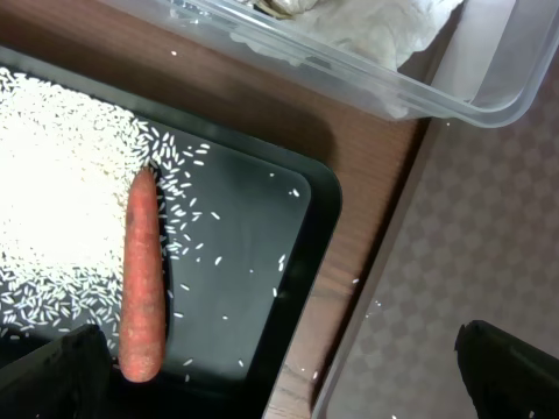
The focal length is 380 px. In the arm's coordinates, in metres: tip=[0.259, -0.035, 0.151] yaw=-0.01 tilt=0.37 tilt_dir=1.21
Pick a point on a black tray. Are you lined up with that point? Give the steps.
Black tray: at (275, 225)
Spot straight below the gripper: (246, 234)
Error right in the picture ≈ 0.019 m
Error up in the picture ≈ 0.007 m
Picture right, in the arm's axes = (cos(yaw), sin(yaw)) = (cos(-0.01), sin(-0.01)) = (1.000, -0.010)
Picture up, in the arm's axes = (-sin(yaw), cos(yaw)) = (0.010, 1.000)
Move = error right × picture right + error up × picture up = 0.019 × (1.000, -0.010) + 0.007 × (0.010, 1.000) = (0.019, 0.007) m
Target = tip + move = (0.259, -0.035) + (0.019, 0.007) = (0.278, -0.028) m
Distance to move = √(0.019² + 0.007²) = 0.02025 m
Lined up (within 0.02 m)? 0.02025 ≥ 0.02, so no
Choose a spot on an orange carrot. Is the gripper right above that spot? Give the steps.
Orange carrot: at (143, 300)
Spot straight below the gripper: (246, 234)
Error right in the picture ≈ -0.064 m
Error up in the picture ≈ -0.036 m
Picture right, in the arm's axes = (cos(yaw), sin(yaw)) = (cos(-0.01), sin(-0.01)) = (1.000, -0.010)
Picture up, in the arm's axes = (-sin(yaw), cos(yaw)) = (0.010, 1.000)
Move = error right × picture right + error up × picture up = -0.064 × (1.000, -0.010) + (-0.036) × (0.010, 1.000) = (-0.064, -0.035) m
Target = tip + move = (0.259, -0.035) + (-0.064, -0.035) = (0.195, -0.070) m
Distance to move = √((-0.064)² + (-0.035)²) = 0.073 m
Lined up (within 0.02 m)? 0.073 ≥ 0.02, so no
